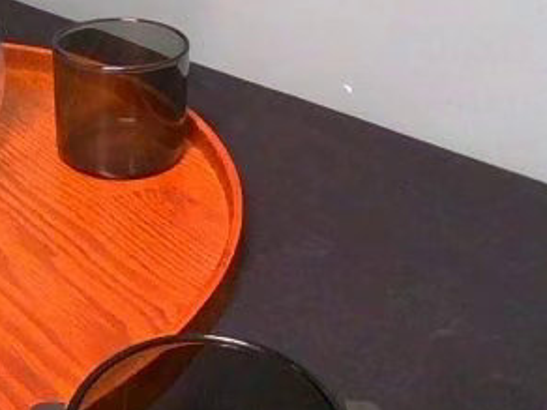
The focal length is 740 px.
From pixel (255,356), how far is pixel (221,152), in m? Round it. Looks like 0.18m.
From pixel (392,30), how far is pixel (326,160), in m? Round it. Looks like 0.09m.
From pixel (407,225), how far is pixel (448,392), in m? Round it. Looks like 0.11m.
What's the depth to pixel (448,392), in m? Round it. I'd estimate 0.27m.
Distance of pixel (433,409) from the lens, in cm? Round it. 26cm, roughly.
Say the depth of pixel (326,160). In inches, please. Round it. Roughly 16in.
